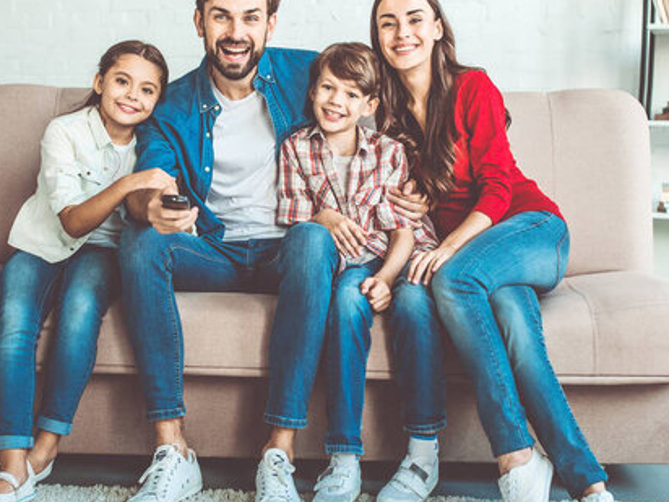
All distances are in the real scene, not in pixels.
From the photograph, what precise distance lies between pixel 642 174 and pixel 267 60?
1.00m

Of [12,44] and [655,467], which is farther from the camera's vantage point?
[12,44]

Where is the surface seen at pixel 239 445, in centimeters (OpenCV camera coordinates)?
(-20, 42, 169)

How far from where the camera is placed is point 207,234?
6.02 feet

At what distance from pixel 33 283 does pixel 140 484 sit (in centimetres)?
47

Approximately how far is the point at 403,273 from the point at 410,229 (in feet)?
0.44

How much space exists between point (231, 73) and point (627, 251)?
3.52 feet

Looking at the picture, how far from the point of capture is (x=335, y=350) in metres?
1.52

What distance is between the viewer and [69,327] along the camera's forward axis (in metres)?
1.56

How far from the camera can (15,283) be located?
1.61m

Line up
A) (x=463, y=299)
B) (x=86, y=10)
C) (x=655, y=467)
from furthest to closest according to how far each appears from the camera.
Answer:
1. (x=86, y=10)
2. (x=655, y=467)
3. (x=463, y=299)

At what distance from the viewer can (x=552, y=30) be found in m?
3.51

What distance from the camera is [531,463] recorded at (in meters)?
1.42

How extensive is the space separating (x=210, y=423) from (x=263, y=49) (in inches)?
35.3

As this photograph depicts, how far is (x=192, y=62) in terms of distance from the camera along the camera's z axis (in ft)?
12.3

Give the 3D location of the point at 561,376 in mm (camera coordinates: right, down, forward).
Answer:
(449, 248, 1576)

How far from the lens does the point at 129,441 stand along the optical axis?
1688 millimetres

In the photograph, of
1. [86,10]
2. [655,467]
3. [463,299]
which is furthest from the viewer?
[86,10]

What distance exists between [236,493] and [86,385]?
40 centimetres

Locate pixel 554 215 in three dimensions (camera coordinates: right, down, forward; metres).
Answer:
(0.49, -0.08, 1.76)

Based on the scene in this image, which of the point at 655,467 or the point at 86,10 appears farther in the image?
the point at 86,10

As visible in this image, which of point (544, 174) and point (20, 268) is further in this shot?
point (544, 174)

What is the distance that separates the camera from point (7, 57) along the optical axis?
12.7 feet
